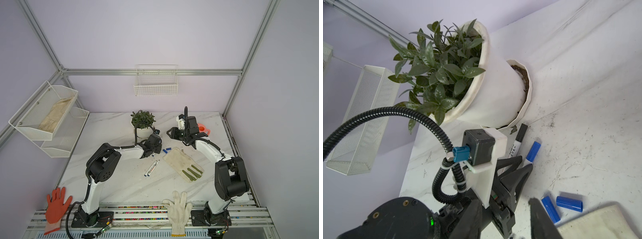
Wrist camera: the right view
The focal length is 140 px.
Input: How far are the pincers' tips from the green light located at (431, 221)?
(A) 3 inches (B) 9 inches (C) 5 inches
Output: A
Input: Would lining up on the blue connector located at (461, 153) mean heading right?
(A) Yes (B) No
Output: B
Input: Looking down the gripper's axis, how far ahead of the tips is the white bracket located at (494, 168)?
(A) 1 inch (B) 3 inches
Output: B
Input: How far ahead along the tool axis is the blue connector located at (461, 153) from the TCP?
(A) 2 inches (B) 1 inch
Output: A
